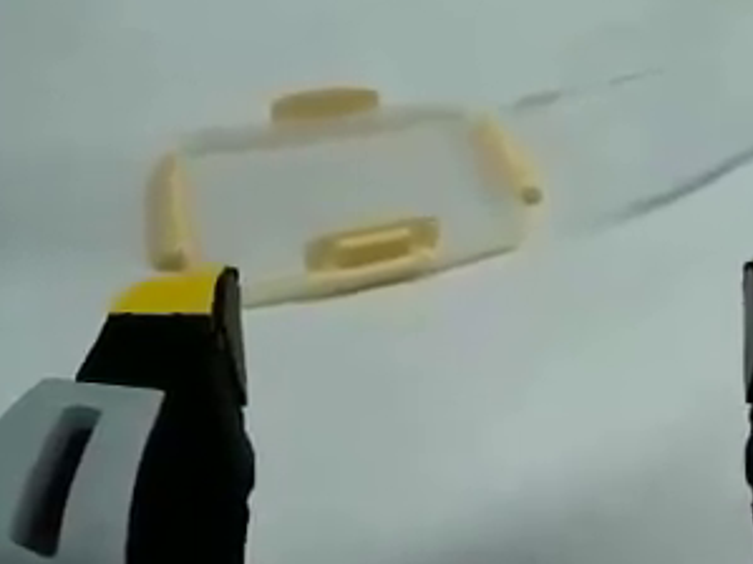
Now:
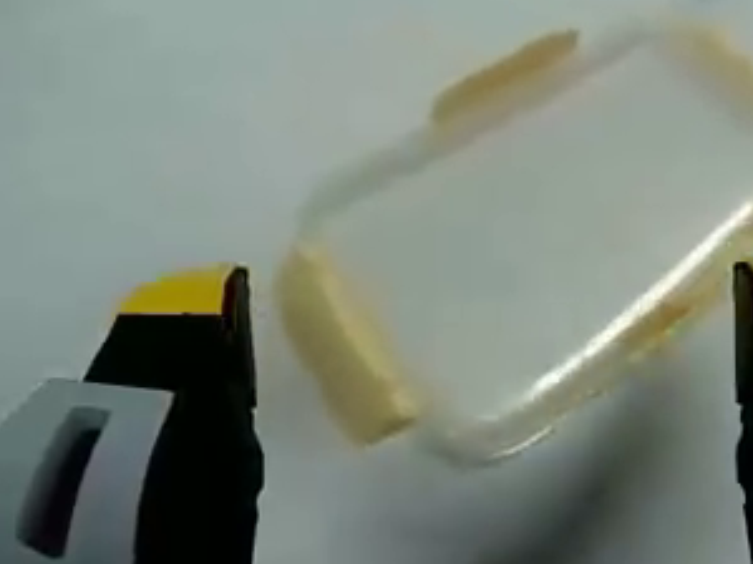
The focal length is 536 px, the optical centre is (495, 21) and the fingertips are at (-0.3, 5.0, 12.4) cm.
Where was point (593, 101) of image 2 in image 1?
[380, 147]
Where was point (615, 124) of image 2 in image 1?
[387, 163]
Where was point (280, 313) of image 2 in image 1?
[145, 188]
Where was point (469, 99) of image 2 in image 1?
[295, 116]
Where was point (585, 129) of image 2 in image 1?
[365, 159]
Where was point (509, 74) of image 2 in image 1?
[323, 108]
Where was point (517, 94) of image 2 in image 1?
[328, 125]
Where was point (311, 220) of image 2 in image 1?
[178, 152]
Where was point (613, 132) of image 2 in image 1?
[382, 167]
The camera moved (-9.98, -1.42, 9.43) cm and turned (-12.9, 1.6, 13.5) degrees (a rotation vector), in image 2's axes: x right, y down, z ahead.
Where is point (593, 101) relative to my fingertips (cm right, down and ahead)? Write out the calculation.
Same point in image 1: (380, 147)
Lens distortion: small
Without the rotation = (380, 147) rotated by (12.9, -1.6, -13.5) degrees = (386, 50)
Shift in x = 386 - 593 = -207 px
Pixels from centre = 386 - 495 = -109 px
Depth = (focal length * move right - pixels from centre * move ahead) / shift = (536 * (-9.98) - (-109) * 9.43) / (-207) = (-5349.28 - (-1027.87)) / (-207) = -4321.41 / (-207) = 20.9 cm
Right of the camera = (x - centre x) * depth / focal length = (593 - 495) * 20.9 / 536 = 3.8 cm
Down from the camera = (y - centre y) * depth / focal length = (101 - 21) * 20.9 / 536 = 3.1 cm
Offset = (right, down, depth) - fingertips = (3.8, 3.1, 20.9) - (-0.3, 5.0, 12.4) = (4.1, -1.9, 8.5) cm
If I closed now, would that point be between the fingertips? no
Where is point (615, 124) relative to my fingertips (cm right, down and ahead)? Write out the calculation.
Same point in image 1: (387, 163)
Lens distortion: small
Without the rotation = (387, 163) rotated by (12.9, -1.6, -13.5) degrees = (397, 63)
Shift in x = 397 - 615 = -218 px
Pixels from centre = 397 - 495 = -98 px
Depth = (focal length * move right - pixels from centre * move ahead) / shift = (536 * (-9.98) - (-98) * 9.43) / (-218) = (-5349.28 - (-924.14)) / (-218) = -4425.14 / (-218) = 20.3 cm
Right of the camera ≈ 4.7 cm
Down from the camera ≈ 4.0 cm
Offset = (right, down, depth) - fingertips = (4.7, 4.0, 20.3) - (-0.3, 5.0, 12.4) = (5.0, -1.0, 7.9) cm
If I closed now, would that point be between the fingertips? no
